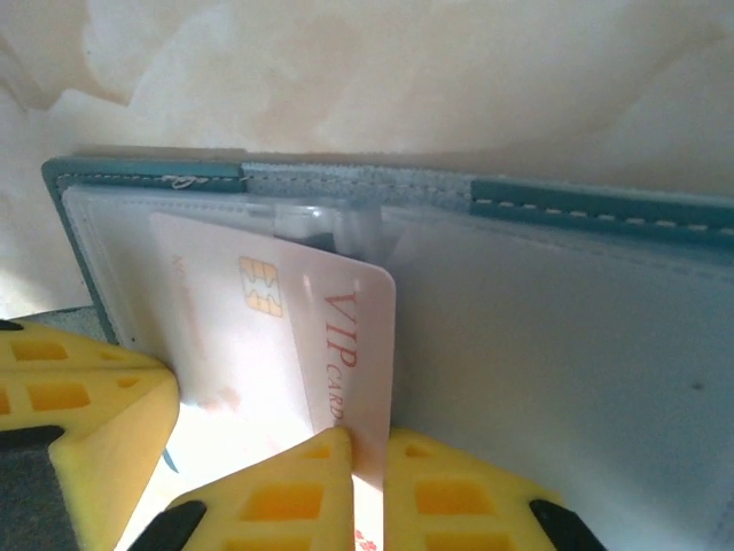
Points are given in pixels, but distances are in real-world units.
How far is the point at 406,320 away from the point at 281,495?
0.115 ft

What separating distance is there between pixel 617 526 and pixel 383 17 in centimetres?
9.2

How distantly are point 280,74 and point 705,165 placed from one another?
0.197 feet

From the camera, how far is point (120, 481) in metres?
0.09

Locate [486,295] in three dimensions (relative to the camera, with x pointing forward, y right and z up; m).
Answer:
(0.072, 0.019, -0.002)

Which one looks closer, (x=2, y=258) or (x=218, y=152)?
(x=218, y=152)

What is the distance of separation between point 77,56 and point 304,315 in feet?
0.22

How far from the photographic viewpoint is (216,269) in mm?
89

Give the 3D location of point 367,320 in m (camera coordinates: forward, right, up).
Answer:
(0.077, 0.000, -0.007)

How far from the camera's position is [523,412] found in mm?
79

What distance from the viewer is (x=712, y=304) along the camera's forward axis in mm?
58

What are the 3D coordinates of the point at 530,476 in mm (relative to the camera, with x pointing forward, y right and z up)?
(84, 31, -37)

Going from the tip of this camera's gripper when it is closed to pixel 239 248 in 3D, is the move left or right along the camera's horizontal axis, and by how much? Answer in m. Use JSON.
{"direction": "left", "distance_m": 0.024}

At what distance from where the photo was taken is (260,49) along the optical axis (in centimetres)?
7.1

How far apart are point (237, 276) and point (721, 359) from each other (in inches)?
3.09

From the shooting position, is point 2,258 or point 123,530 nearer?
point 123,530

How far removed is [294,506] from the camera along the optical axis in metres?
0.07

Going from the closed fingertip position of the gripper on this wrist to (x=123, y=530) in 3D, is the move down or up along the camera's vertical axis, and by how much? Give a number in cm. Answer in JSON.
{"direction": "down", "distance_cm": 1.8}

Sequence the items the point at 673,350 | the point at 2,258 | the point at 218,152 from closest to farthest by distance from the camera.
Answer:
the point at 673,350, the point at 218,152, the point at 2,258

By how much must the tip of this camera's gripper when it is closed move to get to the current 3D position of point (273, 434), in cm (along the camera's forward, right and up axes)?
(1.5, -2.3, -0.2)

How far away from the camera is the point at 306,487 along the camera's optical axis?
69mm

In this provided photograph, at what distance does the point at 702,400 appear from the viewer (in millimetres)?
64

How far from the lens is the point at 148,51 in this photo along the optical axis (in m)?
0.08

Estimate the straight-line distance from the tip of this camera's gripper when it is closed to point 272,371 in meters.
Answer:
0.03

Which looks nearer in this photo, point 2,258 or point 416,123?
point 416,123

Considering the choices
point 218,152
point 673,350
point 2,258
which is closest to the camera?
point 673,350
